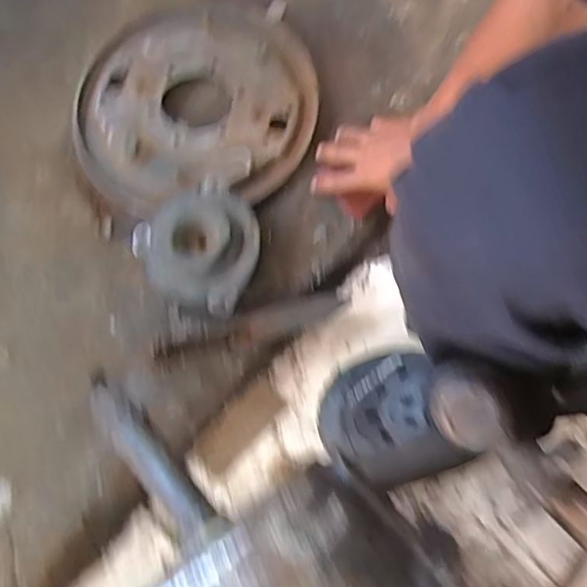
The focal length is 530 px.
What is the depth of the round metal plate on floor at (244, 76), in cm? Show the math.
Edges: (72, 112), (319, 112)
Real size ~ 31.4 cm
Size in pixels = 319 - 72 = 247 px
Depth = focal length * real size / size in pixels = 530 * 31.4 / 247 = 67.4 cm
